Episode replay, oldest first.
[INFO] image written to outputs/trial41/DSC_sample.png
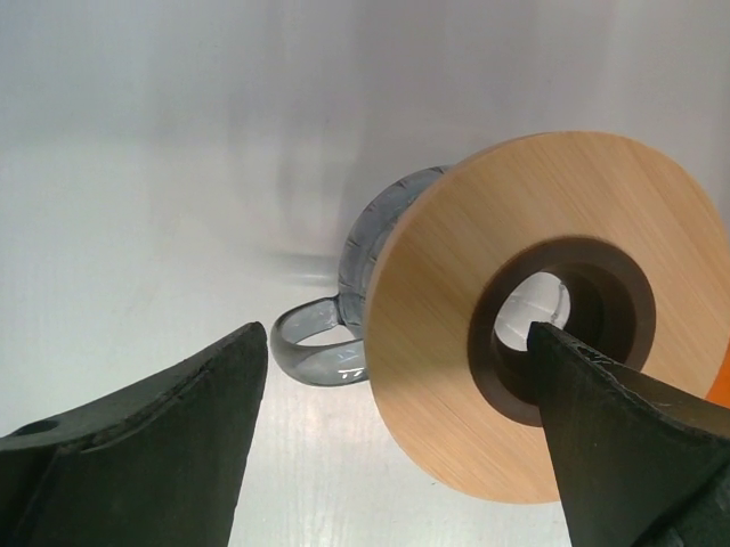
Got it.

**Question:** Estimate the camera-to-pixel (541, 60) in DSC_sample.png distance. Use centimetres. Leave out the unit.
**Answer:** 23.0

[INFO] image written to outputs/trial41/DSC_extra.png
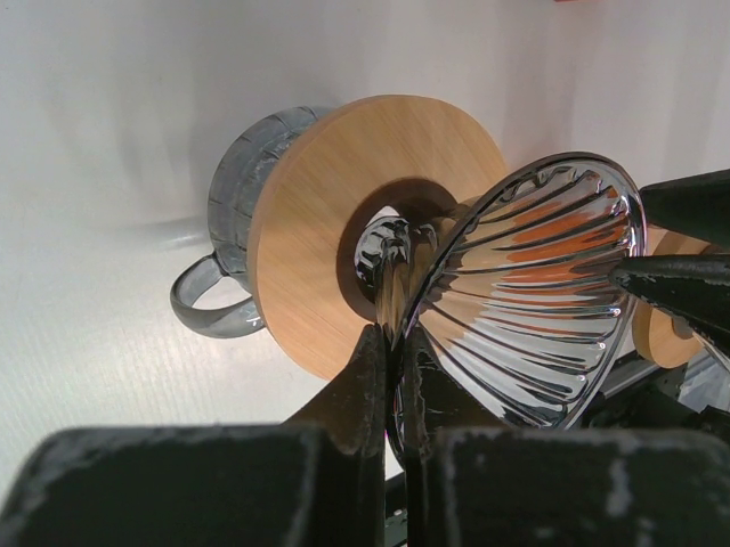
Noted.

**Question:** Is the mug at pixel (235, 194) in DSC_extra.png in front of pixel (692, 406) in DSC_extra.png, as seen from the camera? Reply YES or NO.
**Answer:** YES

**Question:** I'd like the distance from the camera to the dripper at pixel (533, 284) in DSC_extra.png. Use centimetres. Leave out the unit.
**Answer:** 17.7

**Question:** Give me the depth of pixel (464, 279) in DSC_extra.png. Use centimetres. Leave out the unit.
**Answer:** 17.8

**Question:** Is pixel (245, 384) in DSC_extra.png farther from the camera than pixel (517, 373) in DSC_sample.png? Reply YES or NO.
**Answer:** YES

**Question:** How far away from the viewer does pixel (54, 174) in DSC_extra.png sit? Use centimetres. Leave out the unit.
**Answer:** 22.5

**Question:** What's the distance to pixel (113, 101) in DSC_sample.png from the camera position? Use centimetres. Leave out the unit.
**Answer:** 21.8

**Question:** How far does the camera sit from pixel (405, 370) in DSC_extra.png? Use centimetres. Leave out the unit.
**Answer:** 10.6

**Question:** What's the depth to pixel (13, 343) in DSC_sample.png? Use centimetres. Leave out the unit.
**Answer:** 23.8

